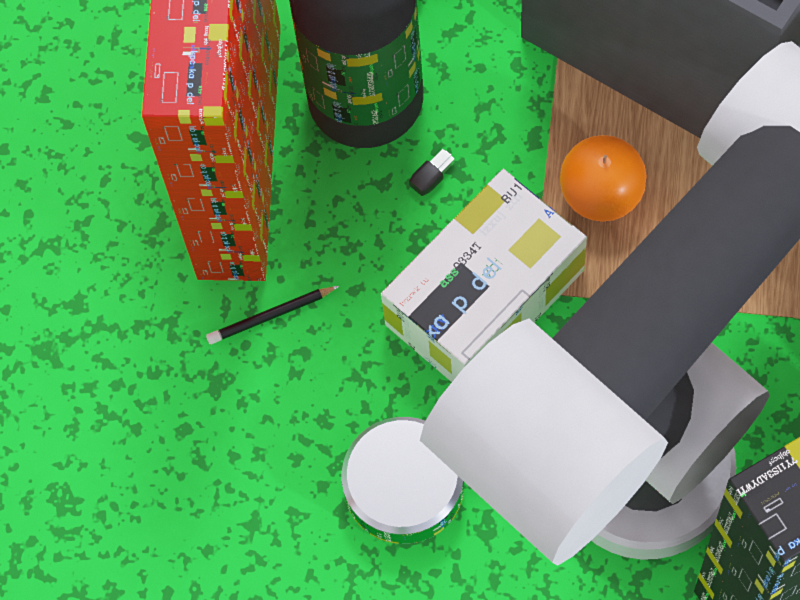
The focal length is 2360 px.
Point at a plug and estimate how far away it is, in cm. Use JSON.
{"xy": [431, 173], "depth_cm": 174.1}
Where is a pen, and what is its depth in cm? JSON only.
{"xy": [268, 314], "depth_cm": 171.4}
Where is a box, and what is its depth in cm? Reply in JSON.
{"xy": [484, 275], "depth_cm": 165.3}
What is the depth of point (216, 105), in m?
1.469
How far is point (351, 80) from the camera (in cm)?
165.8
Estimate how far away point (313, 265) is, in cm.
173.4
